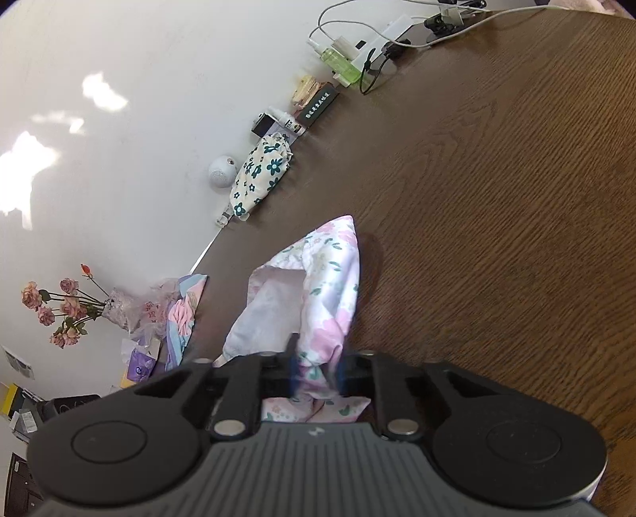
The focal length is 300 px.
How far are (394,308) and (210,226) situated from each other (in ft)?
2.565

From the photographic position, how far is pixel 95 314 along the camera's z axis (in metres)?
0.876

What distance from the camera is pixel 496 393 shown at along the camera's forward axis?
2.44 inches

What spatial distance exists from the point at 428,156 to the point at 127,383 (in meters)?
0.993

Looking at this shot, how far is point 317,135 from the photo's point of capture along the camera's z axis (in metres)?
0.494

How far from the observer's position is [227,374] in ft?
0.260

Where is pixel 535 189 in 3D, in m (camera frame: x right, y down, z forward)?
(0.107, -0.039, 0.113)

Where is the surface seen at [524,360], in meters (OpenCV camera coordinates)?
(0.078, 0.034, 0.088)

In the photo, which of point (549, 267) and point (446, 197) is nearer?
point (549, 267)

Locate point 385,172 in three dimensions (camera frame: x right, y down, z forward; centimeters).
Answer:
(5.7, -8.2, 23.7)

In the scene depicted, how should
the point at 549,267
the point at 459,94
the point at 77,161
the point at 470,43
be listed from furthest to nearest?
the point at 77,161 > the point at 470,43 > the point at 459,94 > the point at 549,267

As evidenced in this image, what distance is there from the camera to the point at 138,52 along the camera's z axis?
1.593 feet

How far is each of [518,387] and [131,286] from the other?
1150 millimetres

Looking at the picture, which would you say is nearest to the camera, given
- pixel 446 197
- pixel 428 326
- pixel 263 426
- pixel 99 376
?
pixel 263 426

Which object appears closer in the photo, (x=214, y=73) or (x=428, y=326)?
(x=428, y=326)

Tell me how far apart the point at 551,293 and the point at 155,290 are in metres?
1.054

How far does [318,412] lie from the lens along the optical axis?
13.0 centimetres

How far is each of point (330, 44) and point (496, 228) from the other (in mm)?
585

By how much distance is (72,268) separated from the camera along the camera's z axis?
2.840ft

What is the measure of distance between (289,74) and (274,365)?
0.702 meters

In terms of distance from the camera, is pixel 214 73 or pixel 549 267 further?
pixel 214 73

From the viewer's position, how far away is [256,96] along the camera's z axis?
0.618 metres

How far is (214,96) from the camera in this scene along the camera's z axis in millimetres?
603
